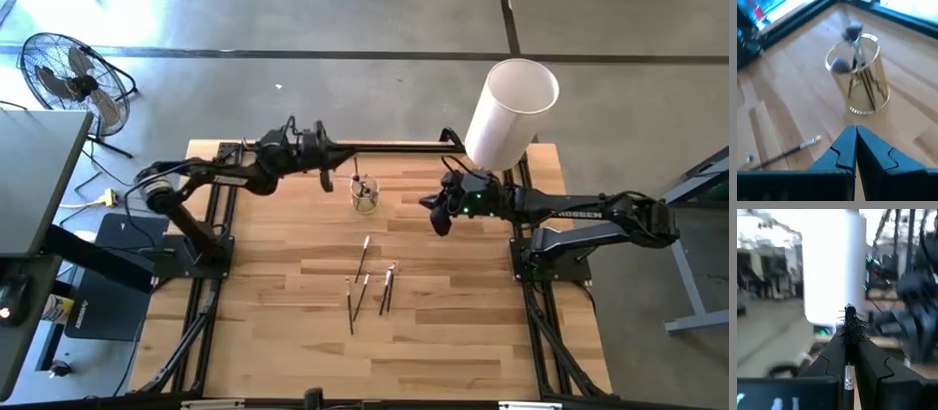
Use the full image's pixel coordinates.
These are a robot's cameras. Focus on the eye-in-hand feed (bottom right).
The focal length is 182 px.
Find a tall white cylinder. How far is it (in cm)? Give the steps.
Position in the image: (831, 265)
Edges: (803, 270), (864, 270)
Span in the image = 864 − 803 = 61 px
True span ≈ 14.7 cm
Distance = focal length × true span / span in the image = 182 × 14.7 / 61 = 43.9 cm
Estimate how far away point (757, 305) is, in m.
4.524
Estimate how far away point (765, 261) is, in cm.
422.7
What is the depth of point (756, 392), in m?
0.034
